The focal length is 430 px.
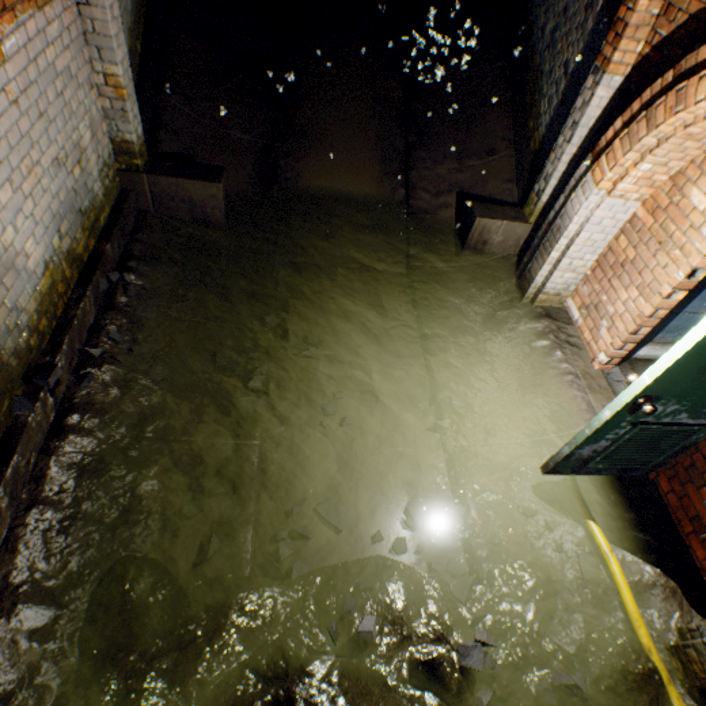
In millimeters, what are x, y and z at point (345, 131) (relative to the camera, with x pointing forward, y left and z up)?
(5842, 82, 2924)

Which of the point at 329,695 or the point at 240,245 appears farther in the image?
the point at 240,245

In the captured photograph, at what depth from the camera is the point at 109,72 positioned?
3.75 metres

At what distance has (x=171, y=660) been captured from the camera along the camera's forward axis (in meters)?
2.39

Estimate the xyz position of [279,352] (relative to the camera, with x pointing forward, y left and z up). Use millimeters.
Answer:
(4383, 725, 1)

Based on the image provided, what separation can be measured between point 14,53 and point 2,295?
1.40m

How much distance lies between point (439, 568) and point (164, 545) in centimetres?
198

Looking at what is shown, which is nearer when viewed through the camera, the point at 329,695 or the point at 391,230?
the point at 329,695

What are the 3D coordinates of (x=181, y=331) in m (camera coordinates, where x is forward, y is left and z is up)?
(4.08, 1.55, 0.19)

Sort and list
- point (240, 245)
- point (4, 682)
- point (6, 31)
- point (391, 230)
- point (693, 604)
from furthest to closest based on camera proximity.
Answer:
point (391, 230) → point (240, 245) → point (693, 604) → point (6, 31) → point (4, 682)

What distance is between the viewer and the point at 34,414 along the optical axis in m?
2.86

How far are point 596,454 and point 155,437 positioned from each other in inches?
131

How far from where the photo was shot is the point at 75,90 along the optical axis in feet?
11.3

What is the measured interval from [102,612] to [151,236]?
3355 mm

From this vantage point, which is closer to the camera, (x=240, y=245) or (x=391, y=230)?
(x=240, y=245)

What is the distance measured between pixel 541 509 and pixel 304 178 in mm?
4612

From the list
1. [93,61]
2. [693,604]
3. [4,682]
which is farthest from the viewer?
[93,61]

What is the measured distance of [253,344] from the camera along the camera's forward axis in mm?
4230

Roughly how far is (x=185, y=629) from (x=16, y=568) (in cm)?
99

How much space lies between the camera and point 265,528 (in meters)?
3.28

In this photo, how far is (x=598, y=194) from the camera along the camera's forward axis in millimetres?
3786

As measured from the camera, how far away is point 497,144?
5.76 meters

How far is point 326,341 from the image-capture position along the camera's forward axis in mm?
4573
